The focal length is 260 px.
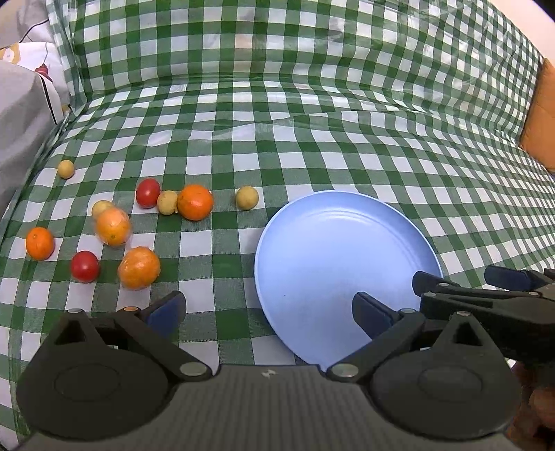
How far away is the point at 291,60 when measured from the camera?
1.435 feet

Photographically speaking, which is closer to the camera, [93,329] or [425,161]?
[93,329]

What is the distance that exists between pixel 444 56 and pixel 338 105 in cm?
37.1

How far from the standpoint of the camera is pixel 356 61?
0.453 m

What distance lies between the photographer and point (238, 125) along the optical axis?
1.217 ft

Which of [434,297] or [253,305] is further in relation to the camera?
[253,305]

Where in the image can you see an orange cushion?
(541, 118)

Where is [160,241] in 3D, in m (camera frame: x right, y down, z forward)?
(-0.117, 0.010, 0.255)

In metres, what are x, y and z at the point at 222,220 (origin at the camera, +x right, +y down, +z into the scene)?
(-0.053, -0.013, 0.281)

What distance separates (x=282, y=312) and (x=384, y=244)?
142 mm

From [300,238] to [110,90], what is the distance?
1.623 ft

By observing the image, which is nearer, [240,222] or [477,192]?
[240,222]

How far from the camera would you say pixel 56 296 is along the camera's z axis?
19.1cm

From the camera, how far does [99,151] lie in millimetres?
312

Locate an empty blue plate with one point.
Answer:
(343, 257)

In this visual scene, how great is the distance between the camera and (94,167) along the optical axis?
294 millimetres

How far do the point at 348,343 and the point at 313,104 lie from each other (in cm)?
39.9

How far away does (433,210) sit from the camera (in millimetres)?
331

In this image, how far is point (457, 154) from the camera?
0.430 m
